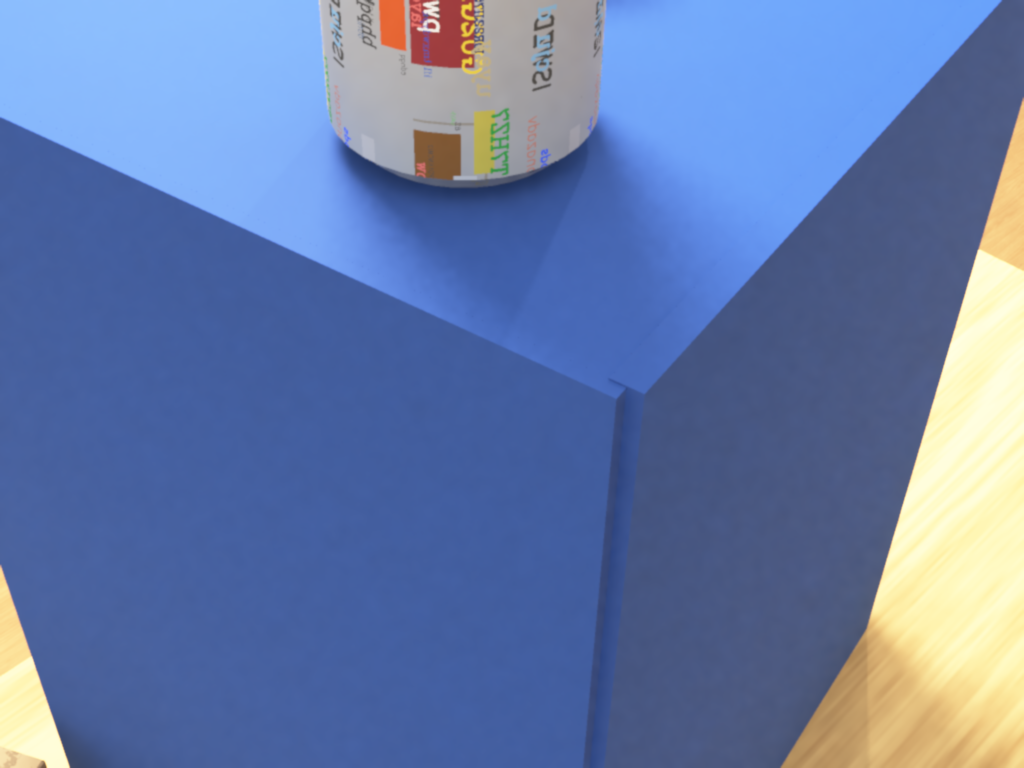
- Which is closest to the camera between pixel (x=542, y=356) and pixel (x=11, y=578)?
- Pixel (x=542, y=356).
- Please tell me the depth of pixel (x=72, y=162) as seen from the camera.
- 31.6 centimeters.
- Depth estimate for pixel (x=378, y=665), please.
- 36.6 centimeters.
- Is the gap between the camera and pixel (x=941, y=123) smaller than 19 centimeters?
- No.
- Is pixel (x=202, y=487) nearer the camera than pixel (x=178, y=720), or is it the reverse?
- Pixel (x=202, y=487).
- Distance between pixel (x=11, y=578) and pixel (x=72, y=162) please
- 21.4 centimeters.
